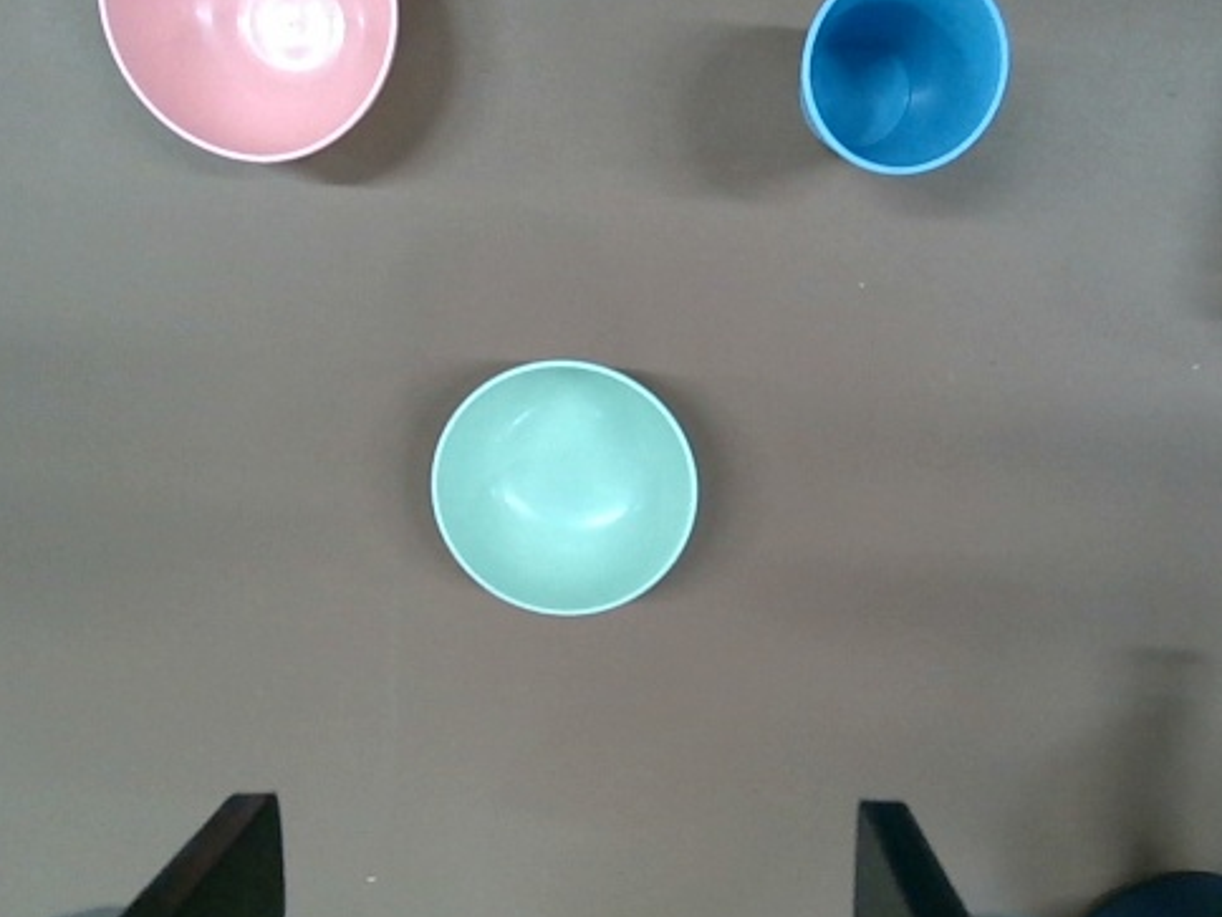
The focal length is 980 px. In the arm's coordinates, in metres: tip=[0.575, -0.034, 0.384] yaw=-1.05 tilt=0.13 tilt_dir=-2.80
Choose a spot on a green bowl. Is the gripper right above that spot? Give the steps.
Green bowl: pixel (566, 476)
Spot straight below the gripper: (630, 413)
Error right in the image ≈ -0.036 m
Error up in the image ≈ -0.038 m
Image right, in the arm's axes = (cos(yaw), sin(yaw)) = (cos(-1.05), sin(-1.05)) = (0.498, -0.867)
Image up, in the arm's axes = (-sin(yaw), cos(yaw)) = (0.867, 0.498)
Move = error right × image right + error up × image up = -0.036 × (0.498, -0.867) + (-0.038) × (0.867, 0.498) = (-0.051, 0.012) m
Target = tip + move = (0.575, -0.034) + (-0.051, 0.012) = (0.524, -0.022) m
Length of the move = √((-0.051)² + 0.012²) = 0.052 m
Lined up (within 0.02 m)? 0.052 ≥ 0.02, so no
